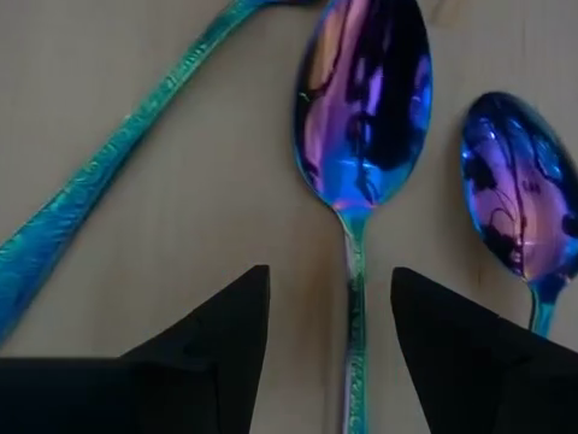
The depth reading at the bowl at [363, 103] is 11.4 centimeters.
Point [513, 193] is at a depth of 11.4 centimeters.
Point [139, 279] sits 11.6 centimeters from the camera.
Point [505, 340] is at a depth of 6.4 centimeters.
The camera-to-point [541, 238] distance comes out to 11.2 centimeters.
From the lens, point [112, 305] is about 11.5 centimeters away.
